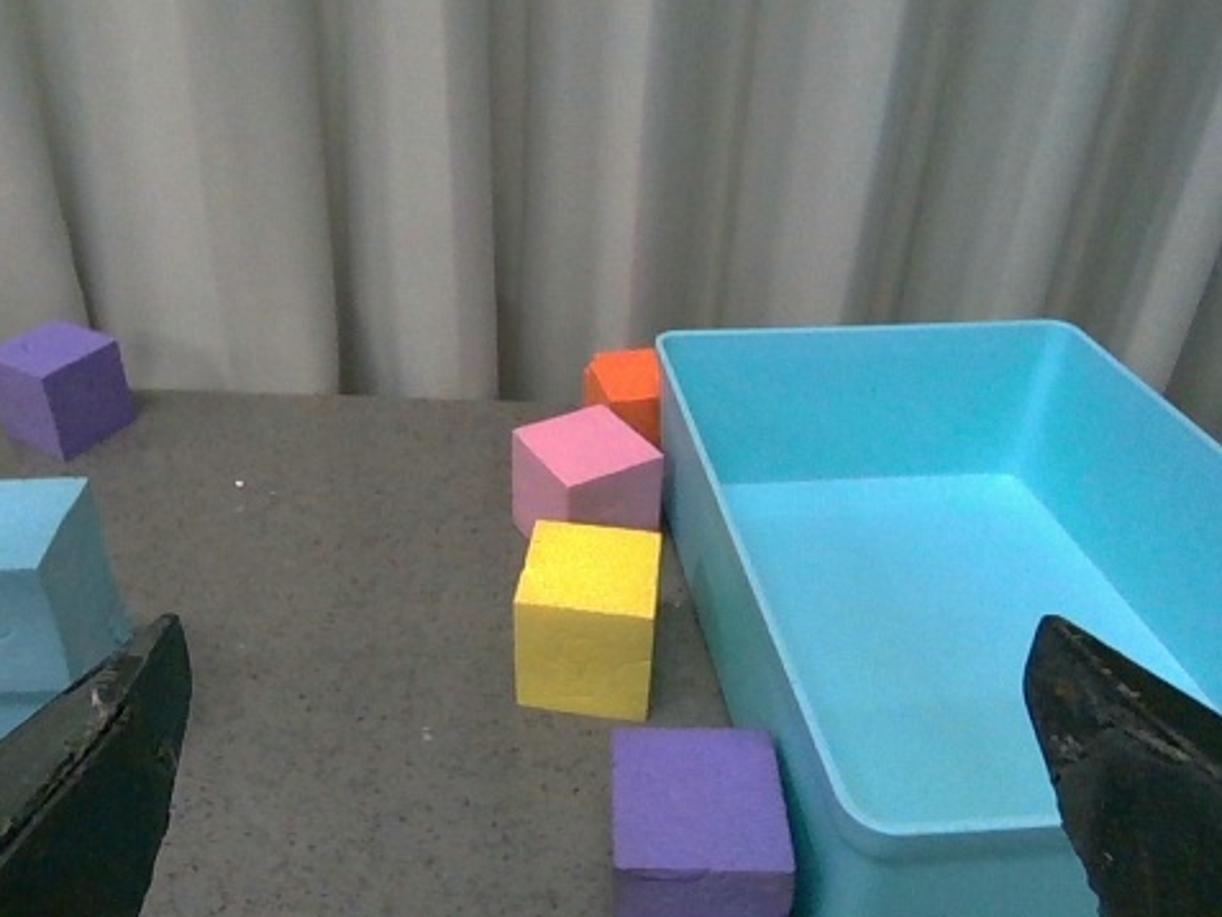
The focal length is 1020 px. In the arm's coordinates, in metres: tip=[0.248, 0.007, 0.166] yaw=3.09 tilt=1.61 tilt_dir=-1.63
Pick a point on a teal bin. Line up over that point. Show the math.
Teal bin: at (890, 915)
Going straight down, the gripper lands: below the image
Gap right in the image ~ 0.107 m
Gap up in the image ~ 0.129 m
Image right, in the arm's axes = (cos(yaw), sin(yaw)) = (cos(3.09), sin(3.09)) = (-0.999, 0.052)
Image up, in the arm's axes = (-sin(yaw), cos(yaw)) = (-0.052, -0.999)
Move = gap right * image right + gap up * image up = 0.107 * (-0.999, 0.052) + 0.129 * (-0.052, -0.999) = (-0.114, -0.123) m
Goal = tip + move = (0.248, 0.007) + (-0.114, -0.123) = (0.134, -0.116) m
Length of the move = sqrt((-0.114)**2 + (-0.123)**2) = 0.168 m
Lined up before the move (within 0.02 m)? 0.168 >= 0.02, so no
